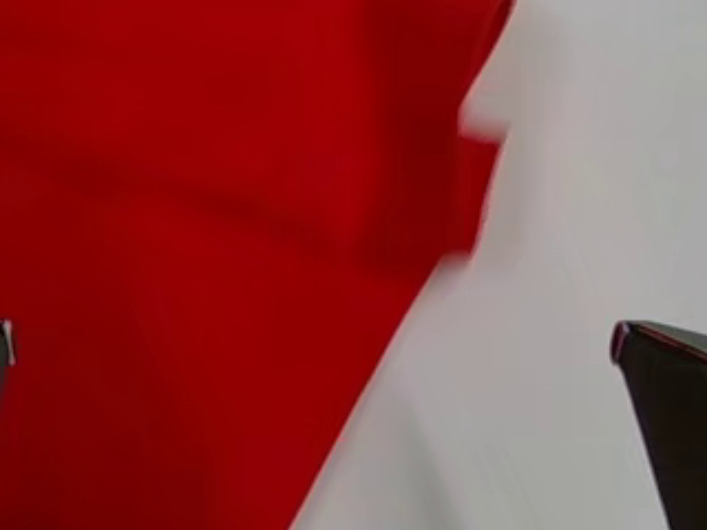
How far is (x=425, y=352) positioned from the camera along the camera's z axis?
0.579ft

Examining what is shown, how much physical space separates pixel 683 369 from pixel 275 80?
0.124 meters

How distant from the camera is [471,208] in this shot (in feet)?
0.611

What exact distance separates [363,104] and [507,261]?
4.5cm

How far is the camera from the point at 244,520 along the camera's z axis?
0.158 meters

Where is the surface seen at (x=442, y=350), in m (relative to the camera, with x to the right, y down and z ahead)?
(0.018, 0.017, 0.177)

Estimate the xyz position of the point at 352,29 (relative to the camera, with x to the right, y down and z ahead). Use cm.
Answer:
(0.0, -5.3, 19.7)

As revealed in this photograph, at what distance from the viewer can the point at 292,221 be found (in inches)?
7.08

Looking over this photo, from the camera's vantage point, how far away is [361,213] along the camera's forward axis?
18.2 cm

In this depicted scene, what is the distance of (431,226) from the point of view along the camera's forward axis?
0.602 ft

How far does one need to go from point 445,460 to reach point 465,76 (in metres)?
0.083

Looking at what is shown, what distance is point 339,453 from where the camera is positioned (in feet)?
0.550

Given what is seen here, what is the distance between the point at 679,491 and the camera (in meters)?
0.092

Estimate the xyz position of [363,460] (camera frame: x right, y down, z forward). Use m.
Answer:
(0.002, 0.037, 0.167)

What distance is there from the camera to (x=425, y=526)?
0.534ft
